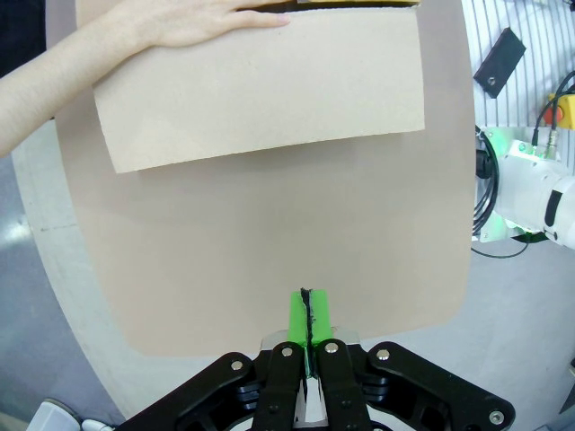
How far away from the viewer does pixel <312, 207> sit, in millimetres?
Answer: Looks like 435 mm.
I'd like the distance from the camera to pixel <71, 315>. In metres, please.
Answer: 1.518 m.
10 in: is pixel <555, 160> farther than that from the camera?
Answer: yes
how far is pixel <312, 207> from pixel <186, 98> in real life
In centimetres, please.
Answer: approx 22.1 cm
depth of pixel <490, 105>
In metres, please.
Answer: Close to 0.509 m.
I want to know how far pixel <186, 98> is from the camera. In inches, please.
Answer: 11.2 in or so.
